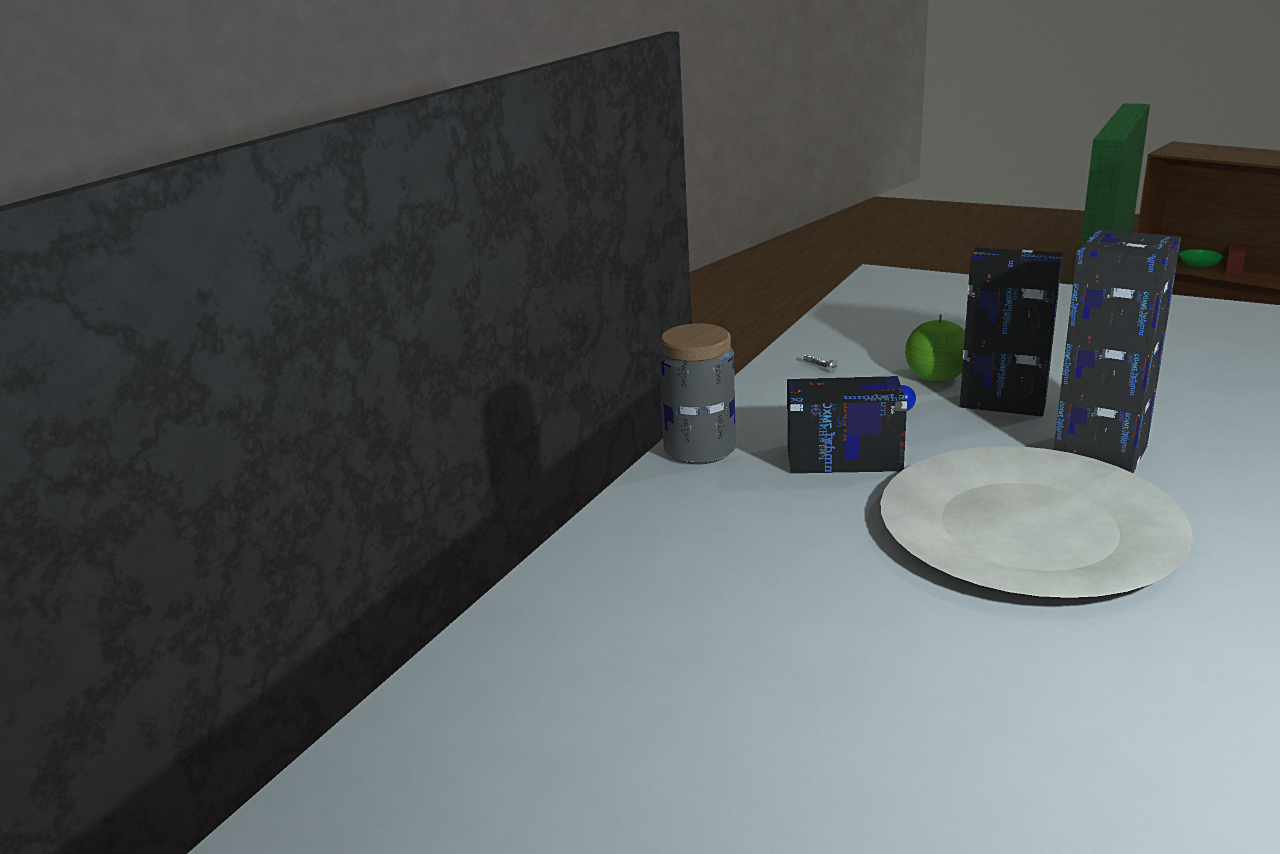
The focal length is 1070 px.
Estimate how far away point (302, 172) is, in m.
1.086
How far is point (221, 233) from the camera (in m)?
1.013
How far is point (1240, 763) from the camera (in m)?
0.705
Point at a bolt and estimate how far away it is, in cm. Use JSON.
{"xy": [828, 365], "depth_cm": 131.5}
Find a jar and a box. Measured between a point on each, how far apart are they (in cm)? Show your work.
Jar: pixel (697, 393), depth ≈ 108.5 cm
Box: pixel (1009, 330), depth ≈ 115.1 cm
Offset in the image plane ≈ 34.5 cm
Depth offset = 115.1 - 108.5 = 6.6 cm
Total distance = sqrt(offset in the image plane^2 + depth offset^2) = sqrt(34.5^2 + 6.6^2) = 35.1 cm
